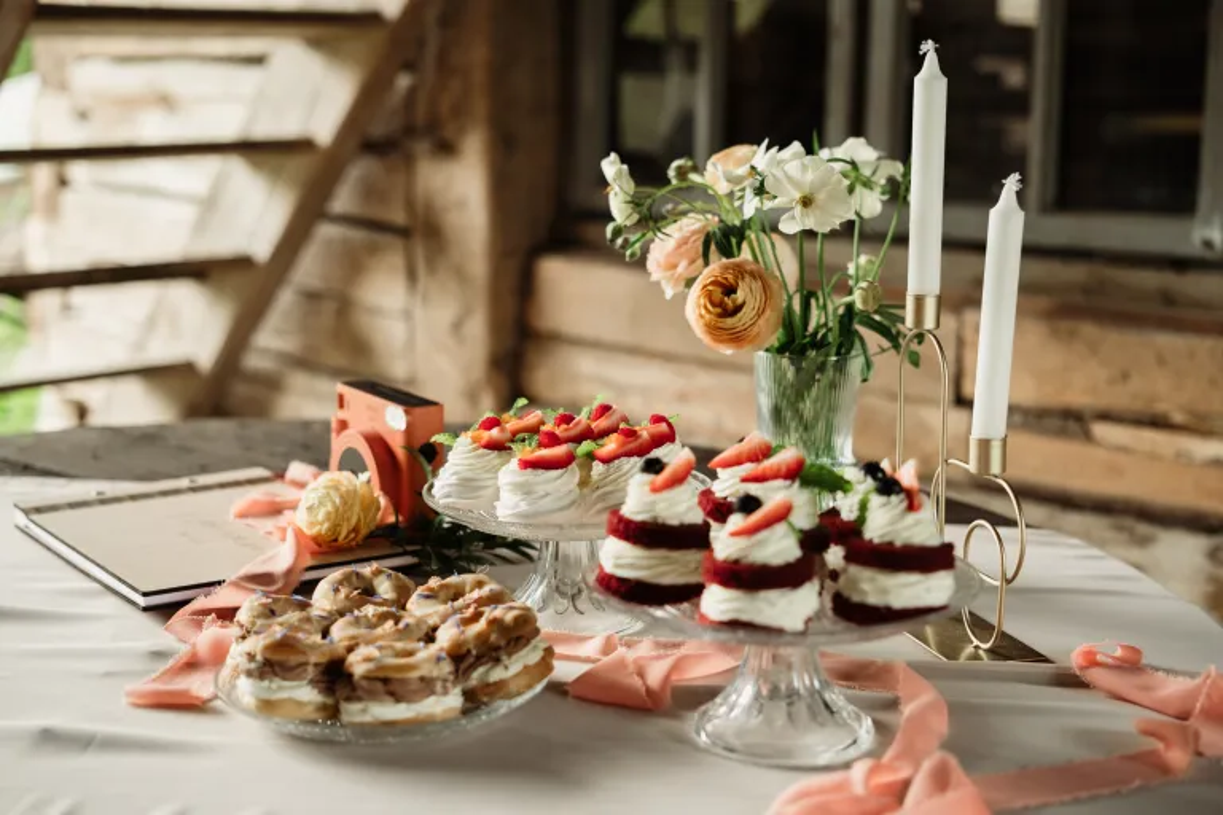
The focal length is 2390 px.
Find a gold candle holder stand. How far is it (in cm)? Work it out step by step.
Location: (938, 495)
Edges: (919, 295), (992, 658)
Size in pixels = √((992 − 919)² + (658 − 295)²) = 370 px
True size ≈ 24.8 cm
Distance = focal length × true size / size in pixels = 2390 × 24.8 / 370 = 160.2 cm
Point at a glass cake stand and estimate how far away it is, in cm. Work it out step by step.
Location: (787, 682)
Edges: (698, 710), (969, 602)
Size in pixels = √((969 − 698)² + (710 − 602)²) = 292 px
True size ≈ 17.3 cm
Distance = focal length × true size / size in pixels = 2390 × 17.3 / 292 = 141.6 cm
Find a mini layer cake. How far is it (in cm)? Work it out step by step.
Location: (656, 537)
Edges: (642, 604), (685, 448)
Size in pixels = √((685 − 642)² + (604 − 448)²) = 162 px
True size ≈ 9.6 cm
Distance = focal length × true size / size in pixels = 2390 × 9.6 / 162 = 141.6 cm
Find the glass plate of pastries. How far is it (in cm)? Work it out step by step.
Location: (386, 658)
Edges: (220, 670), (551, 648)
Size in pixels = √((551 − 220)² + (670 − 648)²) = 332 px
True size ≈ 19.7 cm
Distance = focal length × true size / size in pixels = 2390 × 19.7 / 332 = 141.8 cm
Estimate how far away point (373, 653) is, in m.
1.39
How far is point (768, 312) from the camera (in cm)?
166.8
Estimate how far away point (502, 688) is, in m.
1.43
